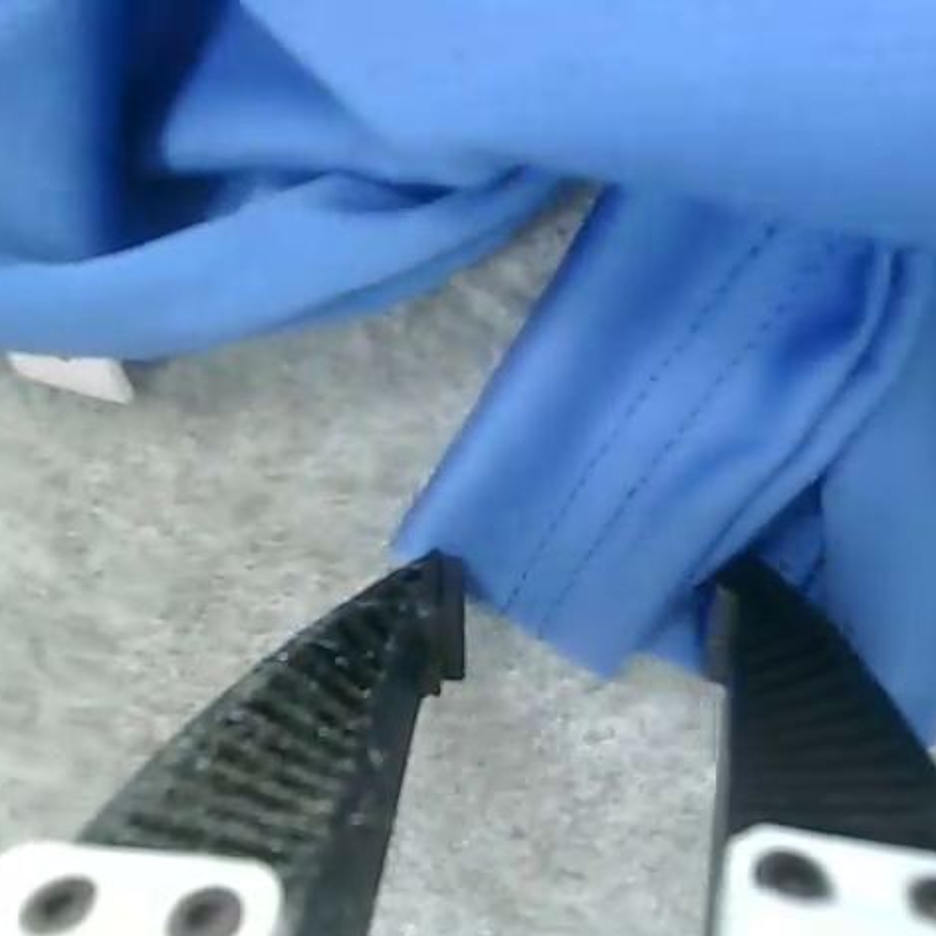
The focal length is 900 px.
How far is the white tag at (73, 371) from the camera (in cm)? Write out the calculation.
Real size ≈ 1.6 cm
Opposite edges: (9, 355), (132, 386)
Size in pixels = √((132 - 9)² + (386 - 355)²) = 127 px
Depth = focal length · real size / size in pixels = 900 · 1.6 / 127 = 11.3 cm
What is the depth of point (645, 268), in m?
0.107
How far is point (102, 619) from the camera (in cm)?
13.2
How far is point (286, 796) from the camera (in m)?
0.085
